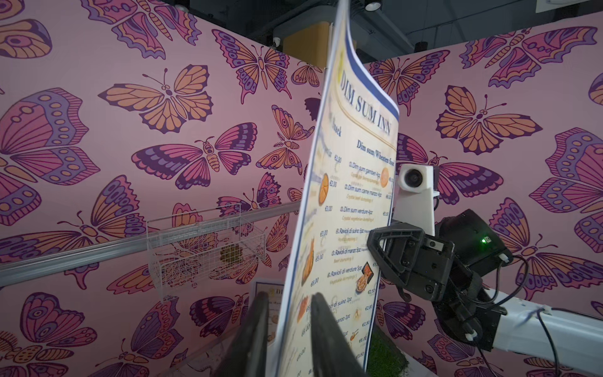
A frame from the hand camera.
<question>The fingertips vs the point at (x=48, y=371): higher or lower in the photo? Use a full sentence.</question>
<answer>In the photo, the fingertips appear higher than the point at (x=48, y=371).</answer>
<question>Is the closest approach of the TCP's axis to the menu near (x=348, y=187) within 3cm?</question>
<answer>No.</answer>
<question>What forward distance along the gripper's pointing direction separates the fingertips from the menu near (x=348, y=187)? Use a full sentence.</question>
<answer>Along the tool axis, the menu near (x=348, y=187) sits beyond the tool tip by 8.3cm.</answer>
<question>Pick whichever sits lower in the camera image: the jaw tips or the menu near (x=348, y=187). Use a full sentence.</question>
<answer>The jaw tips are lower in the camera image.</answer>
